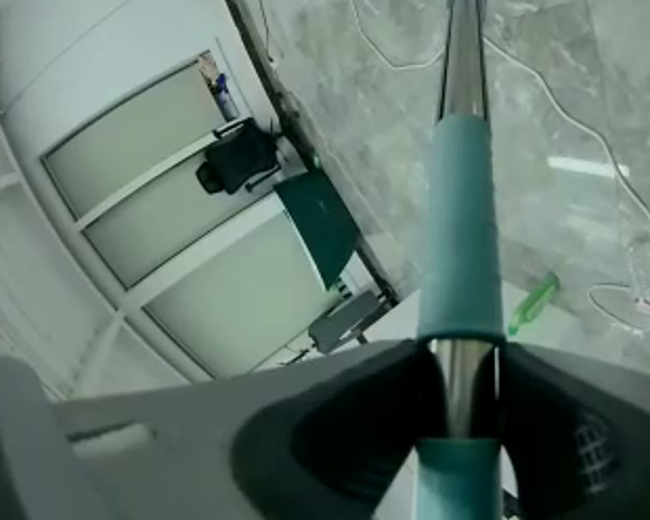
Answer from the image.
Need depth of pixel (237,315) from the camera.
~412.6 cm

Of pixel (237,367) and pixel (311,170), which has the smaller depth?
pixel (311,170)

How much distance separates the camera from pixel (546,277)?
~85.9 cm

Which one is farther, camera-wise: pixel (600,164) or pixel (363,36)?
pixel (363,36)

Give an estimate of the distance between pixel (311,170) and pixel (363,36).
~234.7 cm

